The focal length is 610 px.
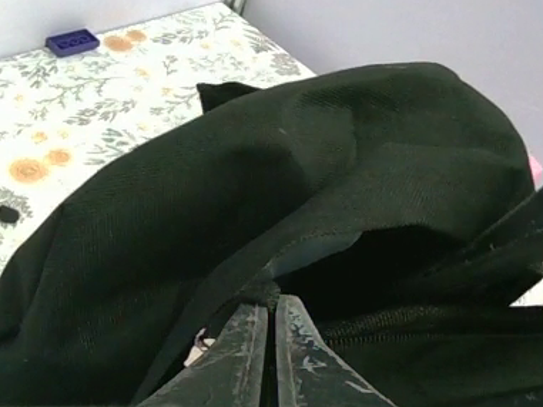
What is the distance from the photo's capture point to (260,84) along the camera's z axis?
36.67 inches

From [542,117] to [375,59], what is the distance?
0.27m

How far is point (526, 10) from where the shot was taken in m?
0.80

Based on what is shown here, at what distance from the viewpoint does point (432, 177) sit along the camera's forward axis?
19.9 centimetres

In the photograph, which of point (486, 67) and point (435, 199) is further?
point (486, 67)

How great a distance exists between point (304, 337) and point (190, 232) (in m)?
0.08

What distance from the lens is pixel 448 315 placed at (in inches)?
8.09

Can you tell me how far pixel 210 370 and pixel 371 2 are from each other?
91.0 cm

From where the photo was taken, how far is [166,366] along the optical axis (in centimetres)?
17.1

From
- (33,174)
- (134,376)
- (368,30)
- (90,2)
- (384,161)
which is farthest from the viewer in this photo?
(368,30)

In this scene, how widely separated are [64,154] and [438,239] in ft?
1.94

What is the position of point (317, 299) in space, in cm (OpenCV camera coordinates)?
(1.5, 3.1, 19.6)

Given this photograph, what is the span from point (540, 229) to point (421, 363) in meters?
0.06

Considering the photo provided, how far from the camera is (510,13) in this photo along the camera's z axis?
810 millimetres

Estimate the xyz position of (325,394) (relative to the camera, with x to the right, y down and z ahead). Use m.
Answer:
(0.008, 0.027, 0.084)

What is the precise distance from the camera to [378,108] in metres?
0.22

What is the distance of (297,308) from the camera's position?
5.20 inches

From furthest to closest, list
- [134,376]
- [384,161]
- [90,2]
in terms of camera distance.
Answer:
1. [90,2]
2. [384,161]
3. [134,376]

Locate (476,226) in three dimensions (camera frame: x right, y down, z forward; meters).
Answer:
(0.067, 0.008, 0.199)

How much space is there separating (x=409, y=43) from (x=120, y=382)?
82.8 centimetres

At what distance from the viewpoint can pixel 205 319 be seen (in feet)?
0.54

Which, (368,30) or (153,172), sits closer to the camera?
(153,172)
